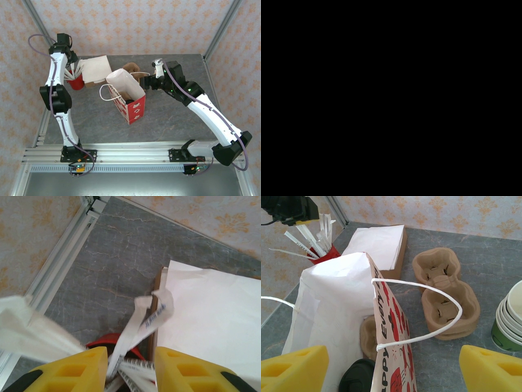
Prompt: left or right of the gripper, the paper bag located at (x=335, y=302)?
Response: left

